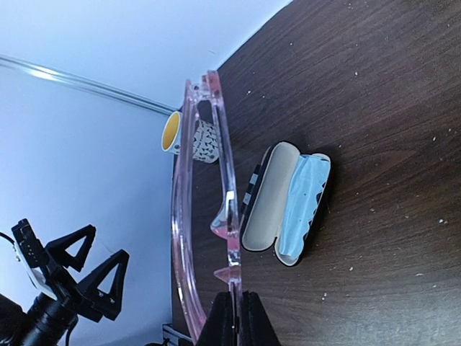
Q: Estimate the physical length of the blue cloth at (311, 173) from the picture. Answer in a sentence.
A: The overall length of the blue cloth at (311, 173) works out to 14.0 centimeters.
Q: Looking at this photo, what's the depth of the blue cloth at (311, 173)? Answer in a sentence.
A: Judging by eye, the blue cloth at (311, 173) is 31.5 centimeters from the camera.
Q: What's the depth of the case at (266, 196) in this frame? Answer in a sentence.
A: In this image, the depth of the case at (266, 196) is roughly 32.6 centimeters.
